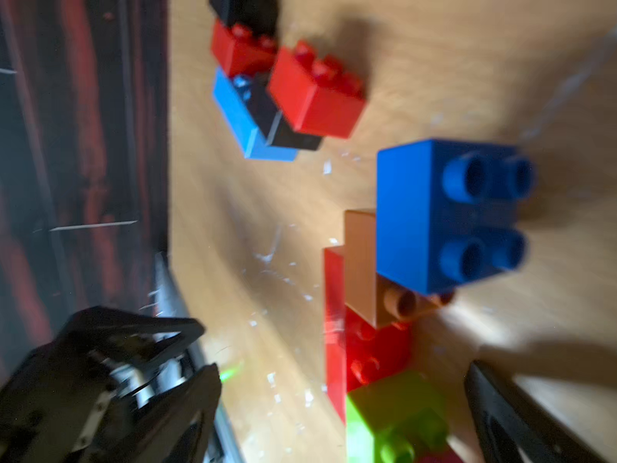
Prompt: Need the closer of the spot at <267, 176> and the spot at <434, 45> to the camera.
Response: the spot at <434, 45>

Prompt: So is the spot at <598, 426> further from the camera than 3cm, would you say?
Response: yep

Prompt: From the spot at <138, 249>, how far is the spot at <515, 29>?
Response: 68.0cm

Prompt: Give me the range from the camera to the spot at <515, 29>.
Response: 7.0cm

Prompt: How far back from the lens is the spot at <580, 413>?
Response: 6.7cm

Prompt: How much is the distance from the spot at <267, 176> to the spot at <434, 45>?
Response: 12.7cm

